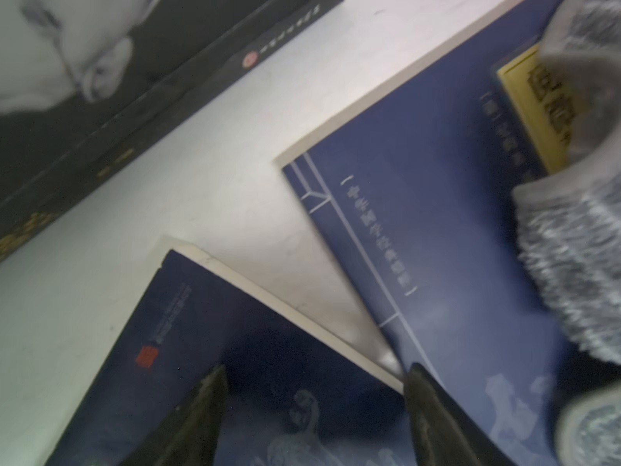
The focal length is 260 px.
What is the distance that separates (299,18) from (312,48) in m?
0.011

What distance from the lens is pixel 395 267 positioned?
100 millimetres

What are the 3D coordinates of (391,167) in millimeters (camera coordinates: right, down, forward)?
(31, -23, 97)

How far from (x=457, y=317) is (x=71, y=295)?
14.9 centimetres

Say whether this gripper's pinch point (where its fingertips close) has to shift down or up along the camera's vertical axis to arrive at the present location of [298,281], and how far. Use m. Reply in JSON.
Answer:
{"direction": "up", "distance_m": 0.031}

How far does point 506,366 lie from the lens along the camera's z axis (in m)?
0.104

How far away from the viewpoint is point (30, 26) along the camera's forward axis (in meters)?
0.083

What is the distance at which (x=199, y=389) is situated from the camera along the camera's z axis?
8.2 centimetres

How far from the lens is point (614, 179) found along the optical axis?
66 mm

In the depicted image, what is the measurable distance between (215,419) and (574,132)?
0.160m

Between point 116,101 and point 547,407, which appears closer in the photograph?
point 116,101

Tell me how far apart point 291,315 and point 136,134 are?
3.14 inches

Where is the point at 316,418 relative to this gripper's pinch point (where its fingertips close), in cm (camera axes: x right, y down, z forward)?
(0.0, 1.8, 0.6)

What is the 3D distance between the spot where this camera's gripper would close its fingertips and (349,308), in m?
0.026

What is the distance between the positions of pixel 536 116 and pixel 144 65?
0.461 feet

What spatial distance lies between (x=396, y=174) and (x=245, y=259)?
0.215ft

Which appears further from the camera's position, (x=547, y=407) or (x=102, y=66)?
(x=547, y=407)

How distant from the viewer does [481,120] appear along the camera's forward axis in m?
0.097

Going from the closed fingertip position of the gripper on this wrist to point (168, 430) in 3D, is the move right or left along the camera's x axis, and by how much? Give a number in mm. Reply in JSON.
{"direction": "left", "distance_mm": 38}

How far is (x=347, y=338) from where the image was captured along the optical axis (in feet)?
0.340

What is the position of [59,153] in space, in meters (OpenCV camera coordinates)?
(-0.082, -0.024, 0.087)

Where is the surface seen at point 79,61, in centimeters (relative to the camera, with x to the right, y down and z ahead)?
(-7.3, -5.1, 8.4)

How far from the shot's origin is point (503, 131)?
97 millimetres

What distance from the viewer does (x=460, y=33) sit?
98mm
